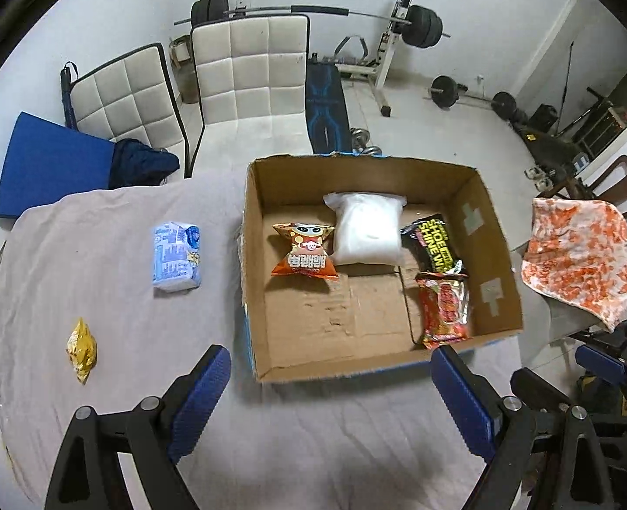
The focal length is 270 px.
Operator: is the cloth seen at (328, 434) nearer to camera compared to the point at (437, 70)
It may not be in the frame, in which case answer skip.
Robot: Yes
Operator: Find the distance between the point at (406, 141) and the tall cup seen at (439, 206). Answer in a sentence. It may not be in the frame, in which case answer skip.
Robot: skip
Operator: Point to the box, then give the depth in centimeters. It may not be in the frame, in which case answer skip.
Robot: (494, 237), 31.7 centimeters
